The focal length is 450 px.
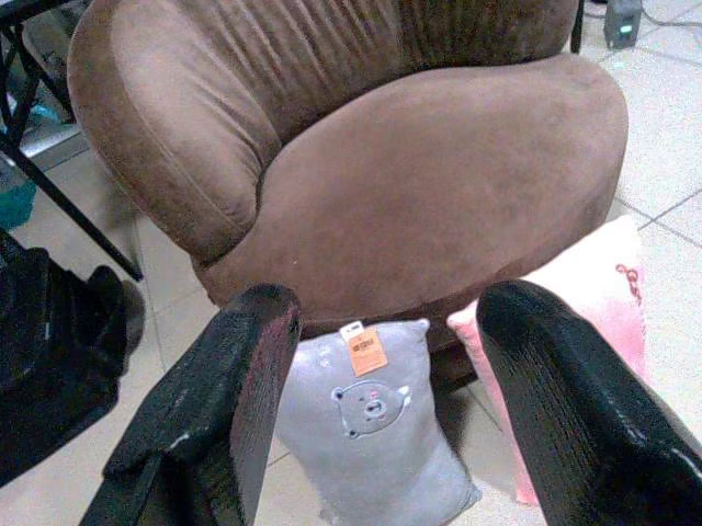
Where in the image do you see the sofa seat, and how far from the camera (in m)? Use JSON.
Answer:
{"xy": [439, 197], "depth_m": 0.638}

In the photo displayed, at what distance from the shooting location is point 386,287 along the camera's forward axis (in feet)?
1.98

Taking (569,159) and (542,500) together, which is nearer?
(542,500)

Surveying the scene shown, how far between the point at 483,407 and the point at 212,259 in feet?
1.85

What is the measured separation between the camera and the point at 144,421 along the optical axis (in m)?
0.06

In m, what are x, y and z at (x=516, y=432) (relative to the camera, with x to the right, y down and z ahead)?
(0.032, 0.034, 0.090)

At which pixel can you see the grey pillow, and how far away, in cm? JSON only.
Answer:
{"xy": [373, 439], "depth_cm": 58.0}

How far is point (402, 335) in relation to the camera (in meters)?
0.56

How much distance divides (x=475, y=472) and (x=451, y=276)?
40.1 centimetres

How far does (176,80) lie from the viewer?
2.288 feet

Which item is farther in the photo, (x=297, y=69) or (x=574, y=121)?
(x=297, y=69)

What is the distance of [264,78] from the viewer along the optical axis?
839 millimetres

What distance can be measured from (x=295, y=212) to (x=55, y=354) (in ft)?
2.09

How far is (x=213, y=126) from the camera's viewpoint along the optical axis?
0.73m

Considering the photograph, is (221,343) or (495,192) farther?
(495,192)

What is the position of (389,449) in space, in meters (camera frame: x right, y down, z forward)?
(0.047, 0.246, 0.593)

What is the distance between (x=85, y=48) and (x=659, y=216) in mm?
1168

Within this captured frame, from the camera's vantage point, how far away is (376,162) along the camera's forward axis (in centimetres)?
72.6

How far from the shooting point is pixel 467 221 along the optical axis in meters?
0.62
